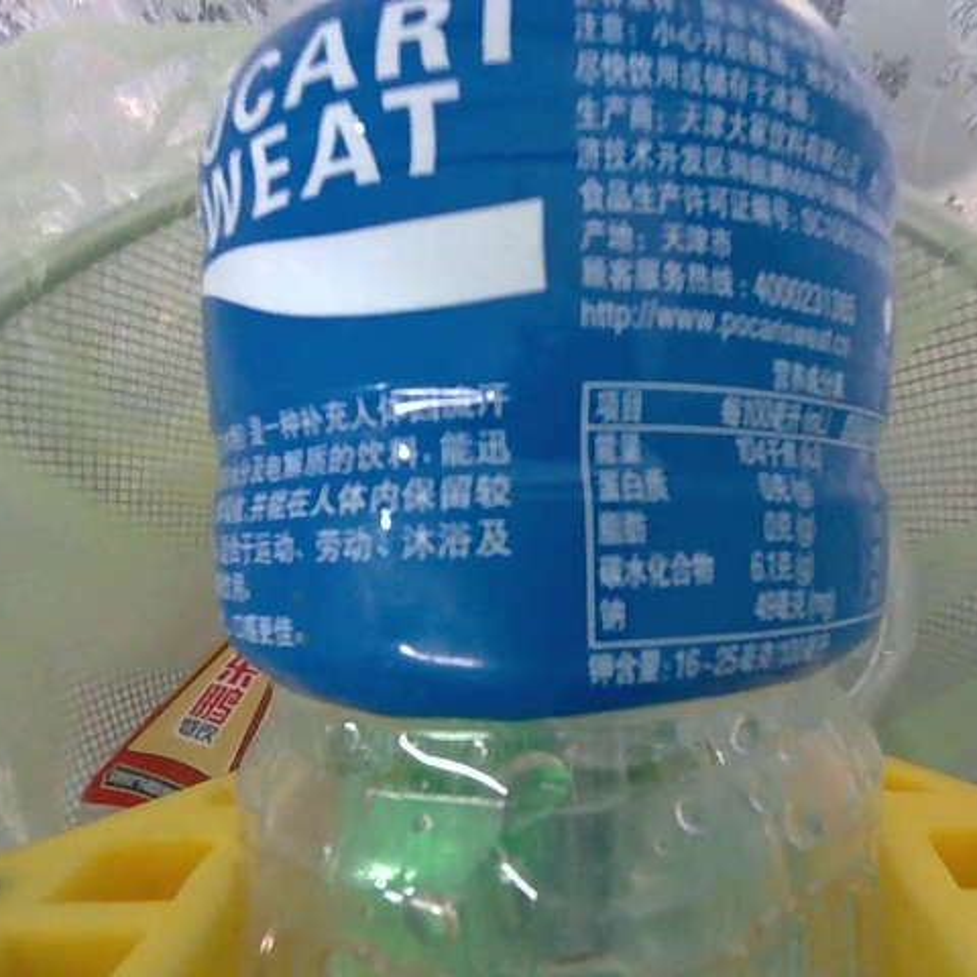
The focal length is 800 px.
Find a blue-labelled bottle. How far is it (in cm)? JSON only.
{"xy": [550, 255], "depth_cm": 5.8}
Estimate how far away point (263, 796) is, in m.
0.072
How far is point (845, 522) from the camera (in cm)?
7.3
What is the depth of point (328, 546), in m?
0.063
